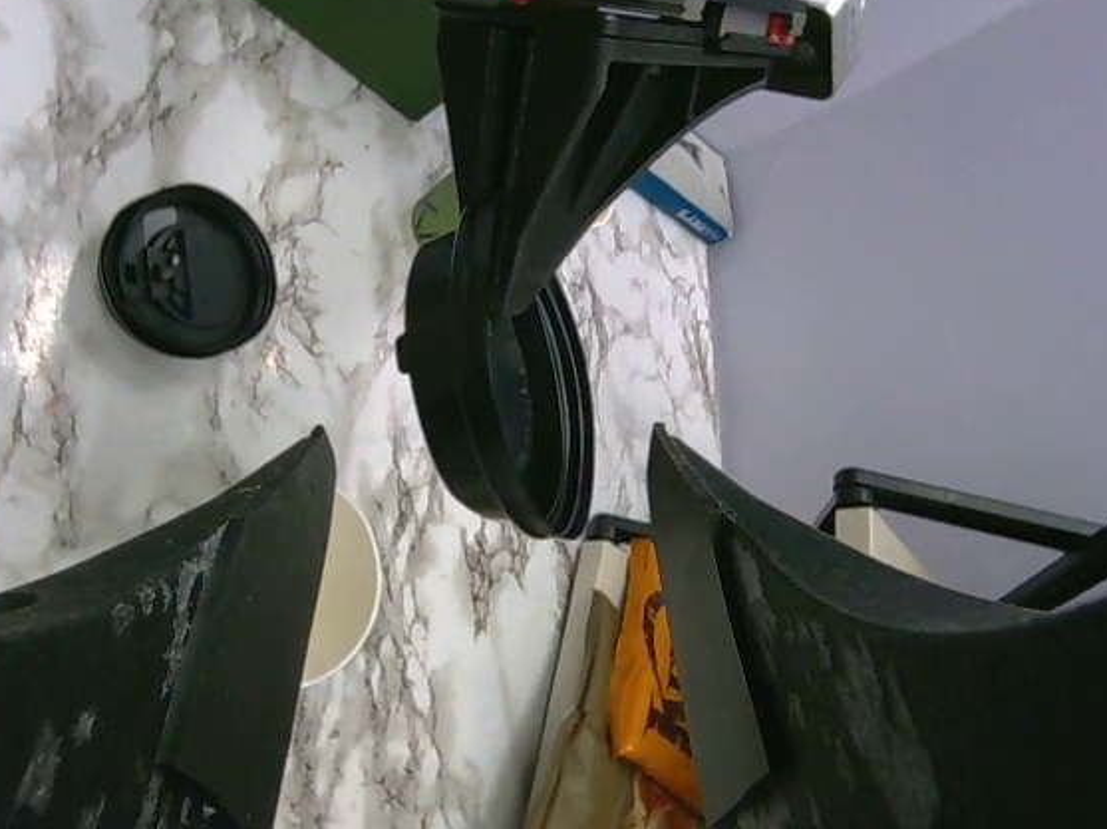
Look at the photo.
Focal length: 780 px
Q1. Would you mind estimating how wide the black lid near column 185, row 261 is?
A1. 0.094 m

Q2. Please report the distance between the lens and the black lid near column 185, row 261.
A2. 0.421 m

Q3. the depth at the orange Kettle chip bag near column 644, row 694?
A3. 0.518 m

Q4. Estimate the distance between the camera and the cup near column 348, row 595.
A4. 0.355 m

